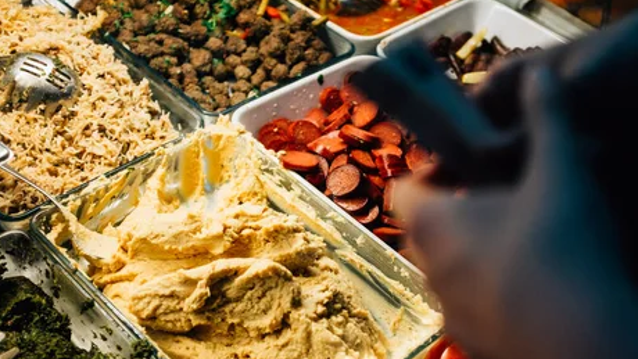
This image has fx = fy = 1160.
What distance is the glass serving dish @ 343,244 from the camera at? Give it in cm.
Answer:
94 cm
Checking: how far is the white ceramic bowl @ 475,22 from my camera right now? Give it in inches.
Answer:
49 in
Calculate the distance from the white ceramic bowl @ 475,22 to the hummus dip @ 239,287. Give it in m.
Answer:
0.52 m
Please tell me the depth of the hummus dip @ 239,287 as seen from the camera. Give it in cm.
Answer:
84 cm
